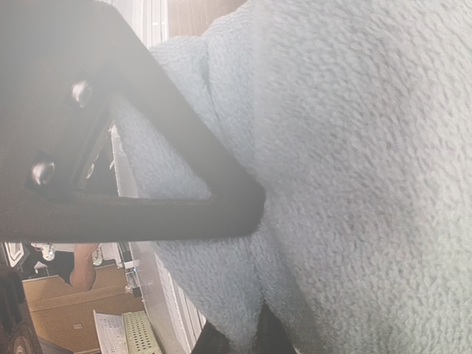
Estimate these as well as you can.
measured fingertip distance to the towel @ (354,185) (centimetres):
7
